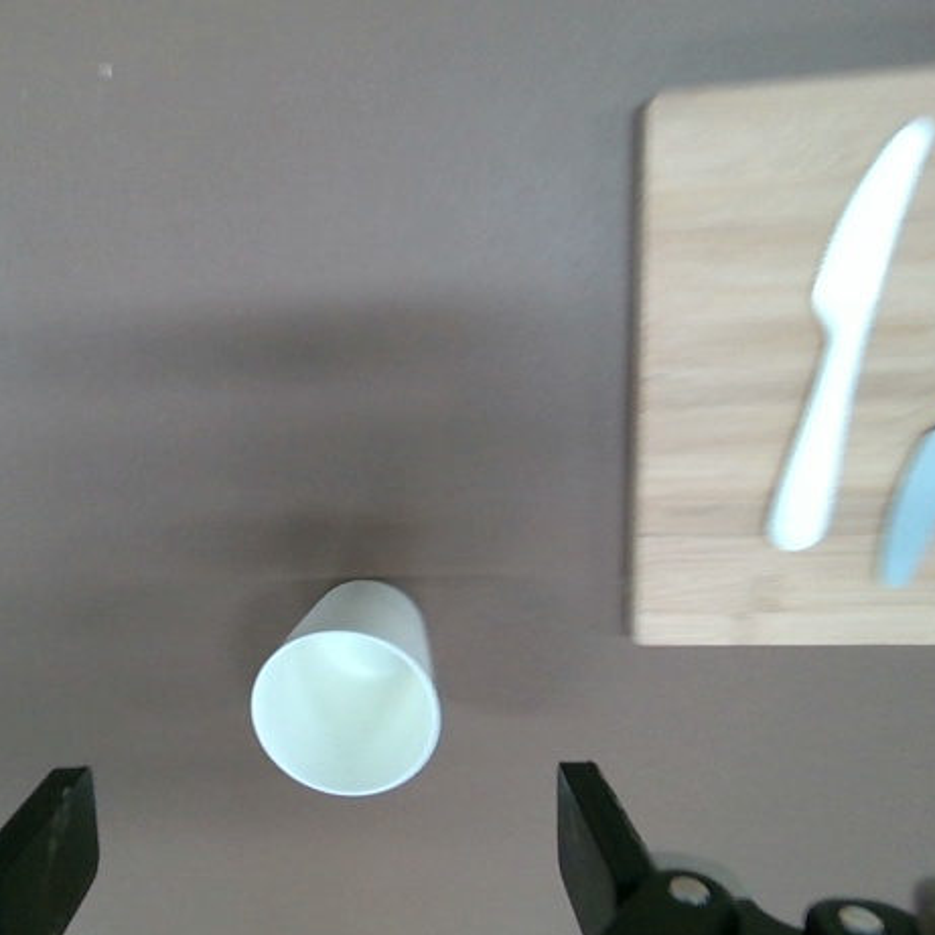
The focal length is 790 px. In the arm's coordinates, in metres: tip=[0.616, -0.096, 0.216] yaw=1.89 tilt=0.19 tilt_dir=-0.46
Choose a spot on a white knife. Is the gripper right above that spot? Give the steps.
White knife: pixel (856, 254)
Going straight down, the gripper lands at: (412, 500)
Offset right in the picture ≈ 0.182 m
Offset up in the picture ≈ 0.110 m
Picture right, in the arm's axes = (cos(yaw), sin(yaw)) = (cos(1.89), sin(1.89)) = (-0.314, 0.949)
Picture up, in the arm's axes = (-sin(yaw), cos(yaw)) = (-0.949, -0.314)
Move = offset right × picture right + offset up × picture up = 0.182 × (-0.314, 0.949) + 0.110 × (-0.949, -0.314) = (-0.162, 0.138) m
Goal = tip + move = (0.616, -0.096) + (-0.162, 0.138) = (0.454, 0.042) m
Length of the move = √((-0.162)² + 0.138²) = 0.213 m
Lined up (within 0.02 m)? 0.213 ≥ 0.02, so no
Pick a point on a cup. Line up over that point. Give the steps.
Cup: pixel (343, 698)
Going straight down, the gripper lands at: (412, 500)
Offset right in the picture ≈ -0.030 m
Offset up in the picture ≈ -0.092 m
Picture right, in the arm's axes = (cos(yaw), sin(yaw)) = (cos(1.89), sin(1.89)) = (-0.314, 0.949)
Picture up, in the arm's axes = (-sin(yaw), cos(yaw)) = (-0.949, -0.314)
Move = offset right × picture right + offset up × picture up = -0.030 × (-0.314, 0.949) + (-0.092) × (-0.949, -0.314) = (0.097, 0.000) m
Goal = tip + move = (0.616, -0.096) + (0.097, 0.000) = (0.713, -0.096) m
Length of the move = √(0.097² + 0.000²) = 0.097 m
Already lined up (within 0.02 m)? 0.097 ≥ 0.02, so no
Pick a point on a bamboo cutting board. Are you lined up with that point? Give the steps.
Bamboo cutting board: pixel (753, 167)
Going straight down, the gripper lands at: (412, 500)
Offset right in the picture ≈ 0.138 m
Offset up in the picture ≈ 0.144 m
Picture right, in the arm's axes = (cos(yaw), sin(yaw)) = (cos(1.89), sin(1.89)) = (-0.314, 0.949)
Picture up, in the arm's axes = (-sin(yaw), cos(yaw)) = (-0.949, -0.314)
Move = offset right × picture right + offset up × picture up = 0.138 × (-0.314, 0.949) + 0.144 × (-0.949, -0.314) = (-0.180, 0.086) m
Goal = tip + move = (0.616, -0.096) + (-0.180, 0.086) = (0.436, -0.010) m
Length of the move = √((-0.180)² + 0.086²) = 0.199 m
Lined up (within 0.02 m)? 0.199 ≥ 0.02, so no
